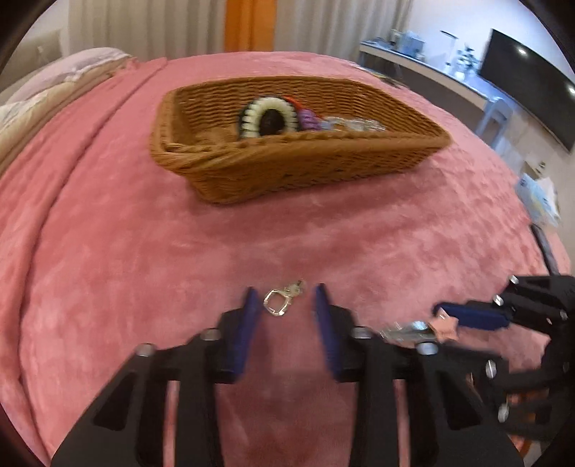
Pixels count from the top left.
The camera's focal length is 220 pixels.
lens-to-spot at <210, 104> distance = 8.5 inches.
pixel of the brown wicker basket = <288, 144>
